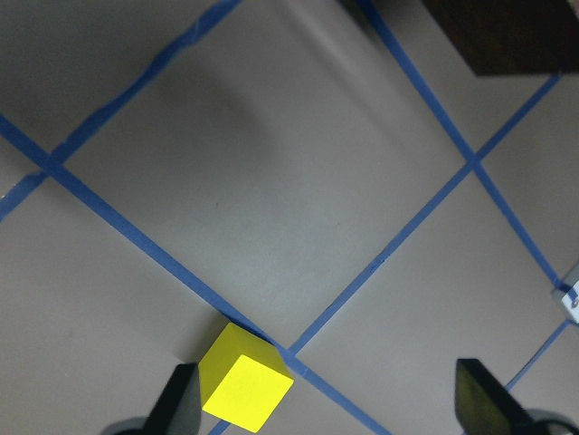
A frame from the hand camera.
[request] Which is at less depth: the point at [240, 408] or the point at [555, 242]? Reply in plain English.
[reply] The point at [240, 408] is the nearer one.
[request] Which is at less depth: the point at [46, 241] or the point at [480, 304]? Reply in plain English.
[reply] The point at [46, 241] is the nearer one.
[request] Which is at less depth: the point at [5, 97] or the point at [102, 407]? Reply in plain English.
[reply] The point at [5, 97] is the nearer one.
